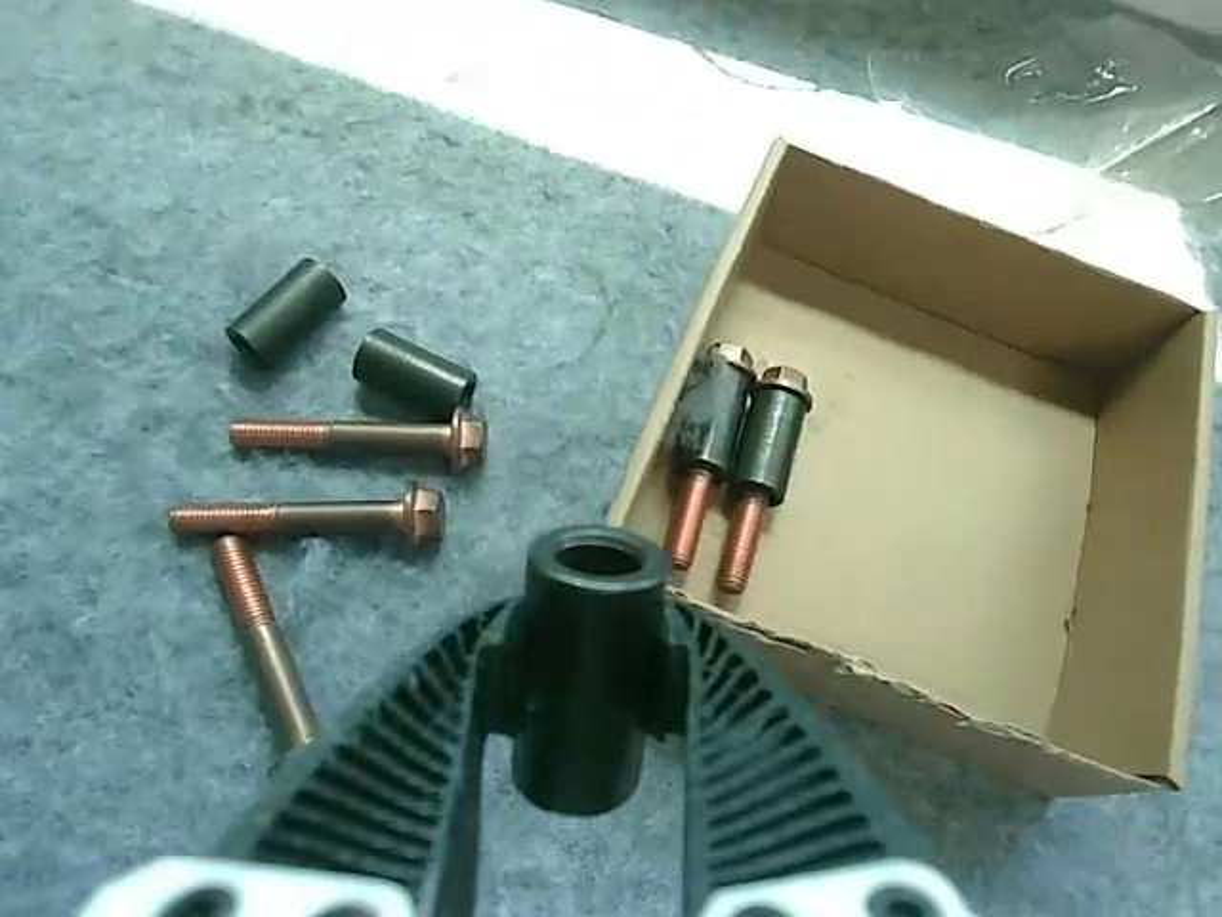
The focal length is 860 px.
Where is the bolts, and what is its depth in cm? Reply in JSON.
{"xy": [327, 512], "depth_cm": 24.3}
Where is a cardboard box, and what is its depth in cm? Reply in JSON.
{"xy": [1127, 554], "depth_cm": 25.5}
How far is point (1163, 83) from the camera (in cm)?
38.5
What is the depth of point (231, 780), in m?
0.220
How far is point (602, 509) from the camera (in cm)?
26.5
